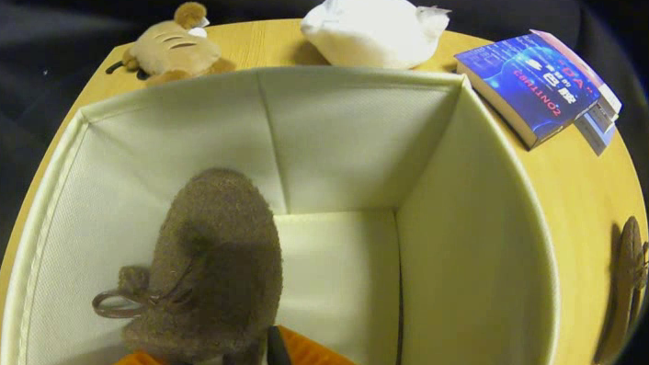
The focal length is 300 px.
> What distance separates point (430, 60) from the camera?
Around 43.0 cm.
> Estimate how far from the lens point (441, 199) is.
Roughly 18.0 cm from the viewpoint.
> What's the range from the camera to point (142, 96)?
Around 12.5 cm.
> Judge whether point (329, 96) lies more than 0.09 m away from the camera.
Yes.
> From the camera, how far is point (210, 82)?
Depth: 12.9 cm.
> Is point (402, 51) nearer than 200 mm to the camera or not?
No.
